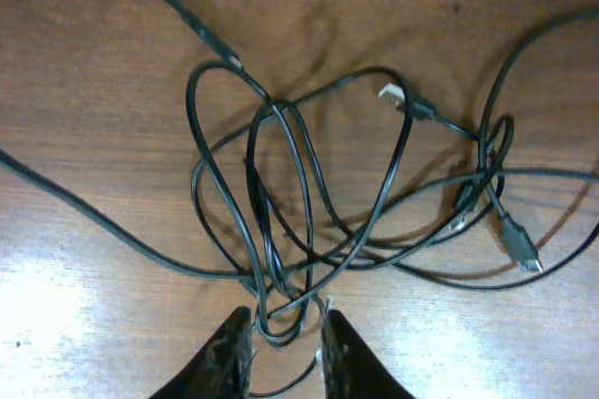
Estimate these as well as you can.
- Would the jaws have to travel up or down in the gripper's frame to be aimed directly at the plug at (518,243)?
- down
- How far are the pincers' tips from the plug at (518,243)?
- 7.7 inches
